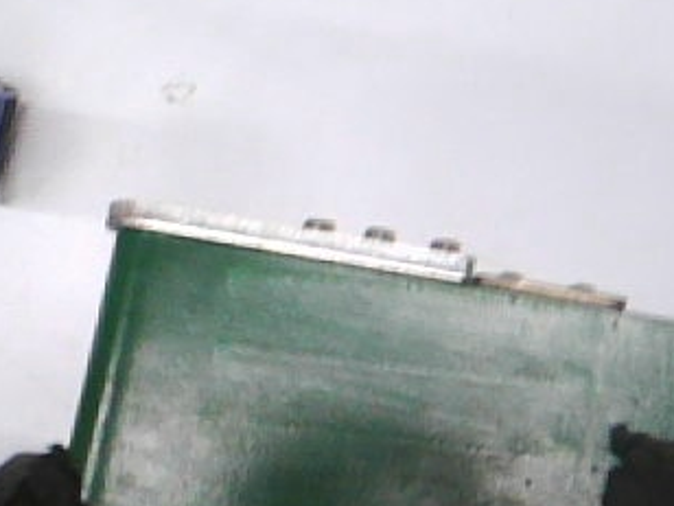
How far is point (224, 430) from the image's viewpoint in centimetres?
22.5

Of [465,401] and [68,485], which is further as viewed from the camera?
[465,401]

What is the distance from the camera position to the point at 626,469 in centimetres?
11.8

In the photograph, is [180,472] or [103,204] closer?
[180,472]

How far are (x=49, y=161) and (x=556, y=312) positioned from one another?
0.16 metres

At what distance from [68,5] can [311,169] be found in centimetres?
8.7

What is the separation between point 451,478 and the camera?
0.728ft

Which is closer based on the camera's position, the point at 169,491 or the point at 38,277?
the point at 169,491

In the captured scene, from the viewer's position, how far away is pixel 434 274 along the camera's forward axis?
22.7cm

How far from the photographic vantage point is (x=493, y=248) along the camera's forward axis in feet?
0.98

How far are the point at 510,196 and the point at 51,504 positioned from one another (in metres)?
0.21

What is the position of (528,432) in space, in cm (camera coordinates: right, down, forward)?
(4.0, 3.7, 22.3)

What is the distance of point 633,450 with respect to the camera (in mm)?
117

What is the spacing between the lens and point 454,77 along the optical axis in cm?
31.0

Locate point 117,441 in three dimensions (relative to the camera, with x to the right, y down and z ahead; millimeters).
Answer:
(-46, 40, 225)

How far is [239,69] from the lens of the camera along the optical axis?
0.31 m

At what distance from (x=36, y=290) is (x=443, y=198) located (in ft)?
0.38

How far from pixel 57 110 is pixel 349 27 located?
0.286ft

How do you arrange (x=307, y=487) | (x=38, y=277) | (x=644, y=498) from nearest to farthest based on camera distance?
(x=644, y=498) → (x=307, y=487) → (x=38, y=277)

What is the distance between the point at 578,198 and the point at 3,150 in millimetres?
160

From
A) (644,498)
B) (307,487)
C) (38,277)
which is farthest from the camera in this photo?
(38,277)

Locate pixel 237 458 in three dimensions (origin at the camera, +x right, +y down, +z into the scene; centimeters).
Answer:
(-2.1, 4.3, 22.4)

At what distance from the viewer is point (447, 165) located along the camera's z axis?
12.01 inches
